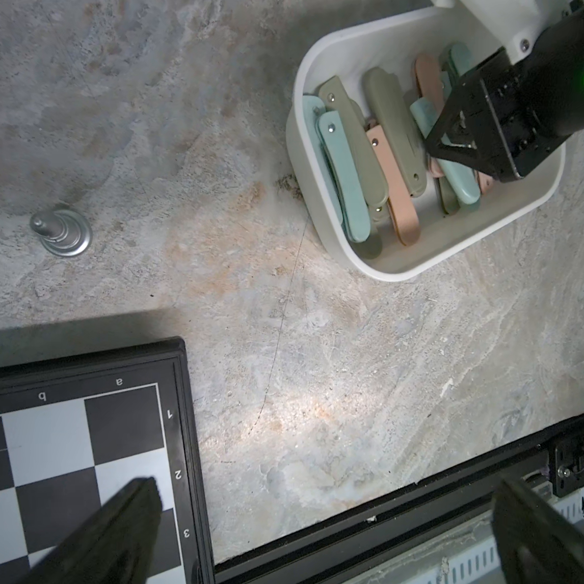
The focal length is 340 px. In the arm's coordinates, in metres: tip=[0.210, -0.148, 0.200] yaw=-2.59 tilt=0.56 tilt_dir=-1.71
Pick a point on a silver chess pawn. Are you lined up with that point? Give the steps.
Silver chess pawn: pixel (61, 236)
Where the gripper would land: (232, 356)
Gap right in the picture ≈ -0.101 m
Gap up in the picture ≈ 0.081 m
Picture right, in the arm's axes = (cos(yaw), sin(yaw)) = (cos(-2.59), sin(-2.59)) = (-0.852, -0.524)
Picture up, in the arm's axes = (-sin(yaw), cos(yaw)) = (0.524, -0.852)
Move = gap right × picture right + gap up × picture up = -0.101 × (-0.852, -0.524) + 0.081 × (0.524, -0.852) = (0.128, -0.016) m
New position = tip + move = (0.210, -0.148) + (0.128, -0.016) = (0.338, -0.164) m
Length of the move = √(0.128² + (-0.016)²) = 0.129 m
Lined up (within 0.02 m)? 0.129 ≥ 0.02, so no
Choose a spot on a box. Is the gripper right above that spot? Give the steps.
Box: pixel (421, 263)
Where the gripper would land: (232, 356)
Gap right in the picture ≈ 0.131 m
Gap up in the picture ≈ 0.067 m
Picture right, in the arm's axes = (cos(yaw), sin(yaw)) = (cos(-2.59), sin(-2.59)) = (-0.852, -0.524)
Picture up, in the arm's axes = (-sin(yaw), cos(yaw)) = (0.524, -0.852)
Move = gap right × picture right + gap up × picture up = 0.131 × (-0.852, -0.524) + 0.067 × (0.524, -0.852) = (-0.077, -0.126) m
New position = tip + move = (0.210, -0.148) + (-0.077, -0.126) = (0.133, -0.274) m
Length of the move = √((-0.077)² + (-0.126)²) = 0.148 m
Lined up (within 0.02 m)? 0.148 ≥ 0.02, so no
